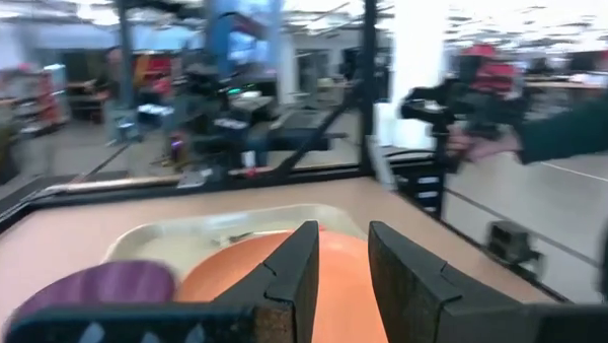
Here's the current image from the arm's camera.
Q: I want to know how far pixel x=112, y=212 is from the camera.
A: about 63.5 cm
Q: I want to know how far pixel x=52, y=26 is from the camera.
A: about 416.5 cm
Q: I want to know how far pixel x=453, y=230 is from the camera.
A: about 51.8 cm
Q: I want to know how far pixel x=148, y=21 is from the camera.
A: about 108.3 cm
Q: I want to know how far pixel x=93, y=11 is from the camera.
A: about 423.1 cm
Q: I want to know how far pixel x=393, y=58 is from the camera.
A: about 380.3 cm
